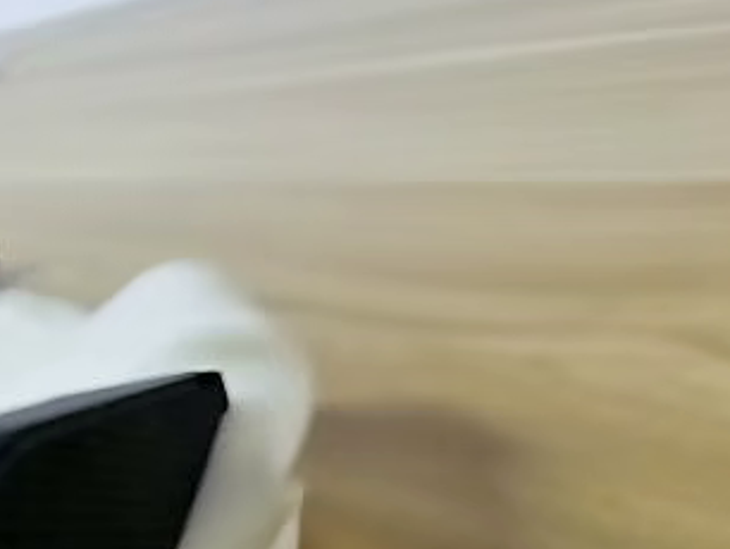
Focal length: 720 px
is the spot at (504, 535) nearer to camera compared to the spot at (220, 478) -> No.
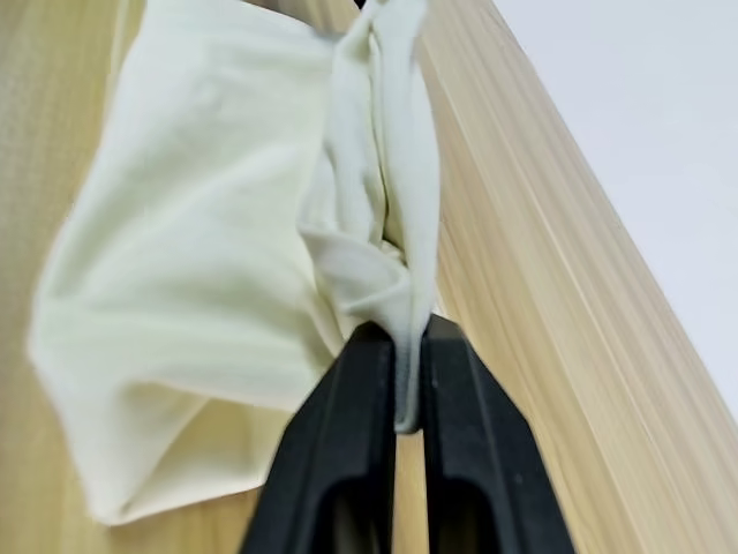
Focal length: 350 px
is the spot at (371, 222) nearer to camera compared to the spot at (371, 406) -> No.
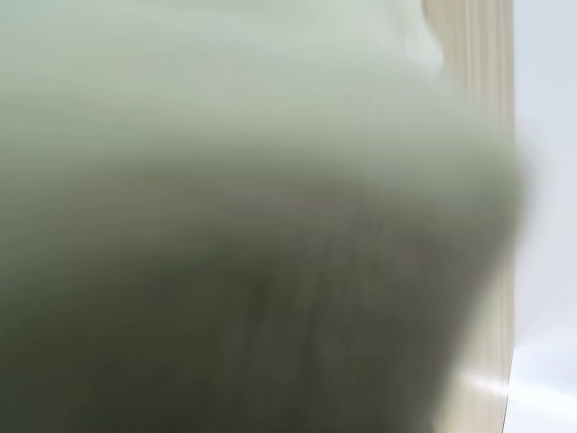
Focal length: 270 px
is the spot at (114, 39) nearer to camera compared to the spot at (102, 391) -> No.
